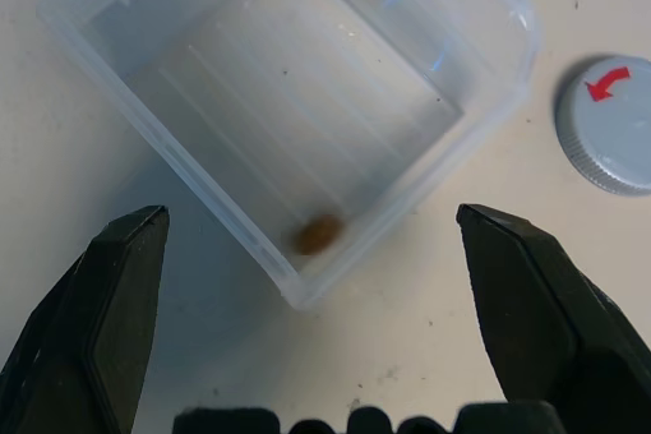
### How far does the camera sit from the medicine @ x=318, y=234?
6.5 in

### Work out how far the cap @ x=621, y=124 is from the camera's viewpoint.
6.7 in

### Ignore everything else; how wide is the medicine @ x=318, y=234?
0.4 in

### What's the end-to-end length of the medicine @ x=318, y=234?
0.7 in

